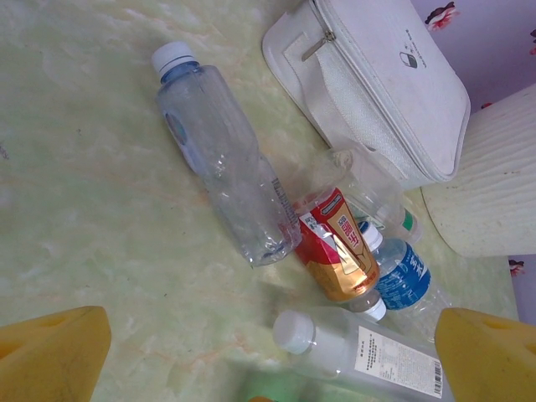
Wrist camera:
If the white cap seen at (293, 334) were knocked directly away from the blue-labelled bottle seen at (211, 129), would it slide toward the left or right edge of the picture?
Right.
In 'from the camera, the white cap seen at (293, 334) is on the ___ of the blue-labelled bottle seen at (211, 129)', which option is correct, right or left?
Right.
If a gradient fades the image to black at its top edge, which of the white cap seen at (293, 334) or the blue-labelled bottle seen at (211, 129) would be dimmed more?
The blue-labelled bottle.
